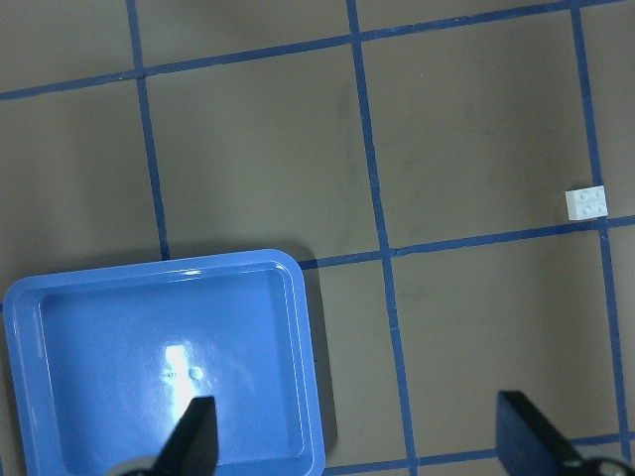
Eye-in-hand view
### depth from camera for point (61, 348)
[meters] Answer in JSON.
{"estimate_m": 0.531}

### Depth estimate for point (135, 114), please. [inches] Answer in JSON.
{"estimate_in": 20.4}

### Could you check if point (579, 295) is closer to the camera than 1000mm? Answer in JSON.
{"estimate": true}

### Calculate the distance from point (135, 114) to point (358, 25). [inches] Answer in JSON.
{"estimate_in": 10.5}

